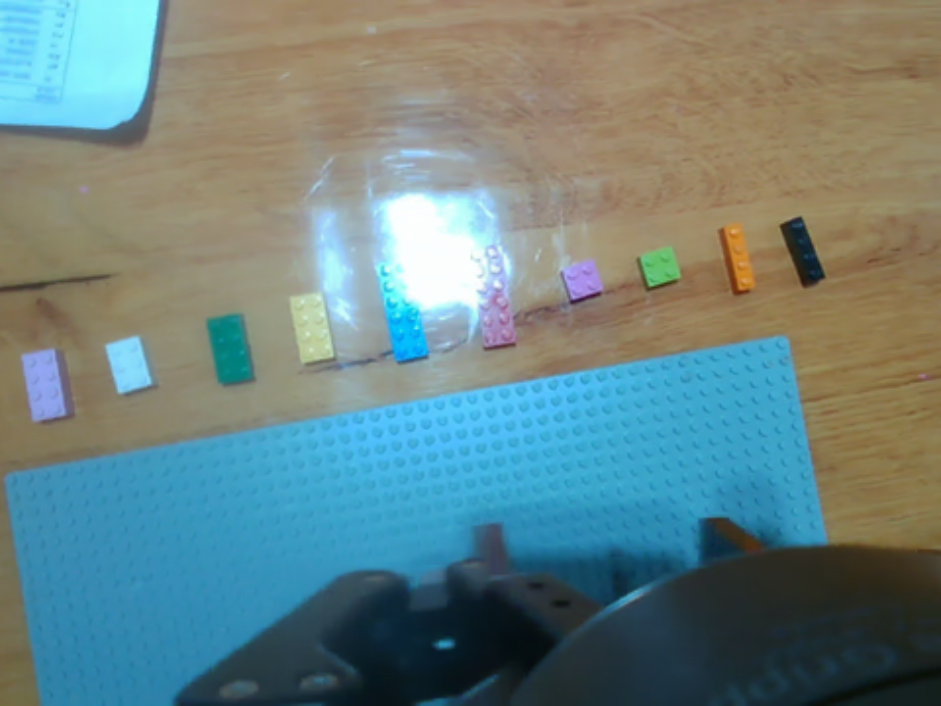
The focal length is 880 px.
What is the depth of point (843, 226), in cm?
43.6
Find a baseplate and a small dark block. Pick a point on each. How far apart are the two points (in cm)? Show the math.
Baseplate: pixel (187, 536), depth ≈ 42.6 cm
Small dark block: pixel (796, 236), depth ≈ 42.8 cm
Difference across the image ≈ 32.6 cm
Depth difference = 42.8 − 42.6 = 0.2 cm
Straight-line distance = √(difference across the image² + depth difference²) = √(32.6² + 0.2²) = 32.6 cm
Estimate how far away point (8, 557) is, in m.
0.426
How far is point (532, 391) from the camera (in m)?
0.430
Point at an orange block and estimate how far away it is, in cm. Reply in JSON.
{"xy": [732, 234], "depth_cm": 42.7}
